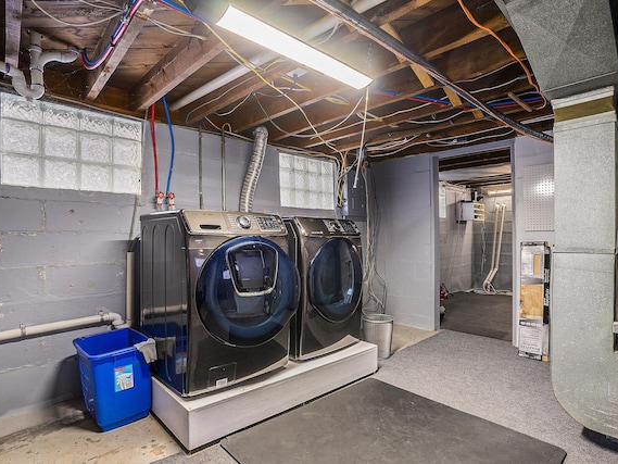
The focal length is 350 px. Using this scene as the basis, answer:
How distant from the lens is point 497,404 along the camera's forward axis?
2377 millimetres

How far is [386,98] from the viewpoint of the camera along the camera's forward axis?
2.59m

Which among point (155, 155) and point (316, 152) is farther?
point (316, 152)

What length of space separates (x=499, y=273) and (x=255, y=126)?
5824 mm

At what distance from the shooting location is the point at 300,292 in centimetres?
246

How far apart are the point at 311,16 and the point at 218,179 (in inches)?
69.2

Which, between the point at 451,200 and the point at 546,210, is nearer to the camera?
the point at 546,210

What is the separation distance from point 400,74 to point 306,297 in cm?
172

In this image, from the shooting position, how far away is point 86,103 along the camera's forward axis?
2.52m

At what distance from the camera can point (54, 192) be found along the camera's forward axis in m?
2.38

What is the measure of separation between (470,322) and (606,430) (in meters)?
2.97

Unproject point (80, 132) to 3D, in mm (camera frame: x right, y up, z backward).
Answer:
(-1614, 708, -2526)

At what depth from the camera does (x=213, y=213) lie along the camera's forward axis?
6.90ft

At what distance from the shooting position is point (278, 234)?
7.60 feet

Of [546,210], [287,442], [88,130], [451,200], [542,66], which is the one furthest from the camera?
[451,200]

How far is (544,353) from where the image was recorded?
3.17 meters

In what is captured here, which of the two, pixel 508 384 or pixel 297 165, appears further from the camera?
pixel 297 165

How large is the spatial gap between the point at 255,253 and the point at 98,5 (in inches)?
57.6

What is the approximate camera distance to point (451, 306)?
5.50 meters

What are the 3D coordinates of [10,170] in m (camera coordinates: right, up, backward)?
(-1.88, 0.39, -2.25)

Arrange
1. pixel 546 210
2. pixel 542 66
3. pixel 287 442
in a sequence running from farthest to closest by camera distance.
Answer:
pixel 546 210 > pixel 287 442 > pixel 542 66

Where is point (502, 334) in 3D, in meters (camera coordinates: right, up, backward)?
(2.20, -1.16, -3.98)

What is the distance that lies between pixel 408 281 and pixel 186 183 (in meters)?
2.88
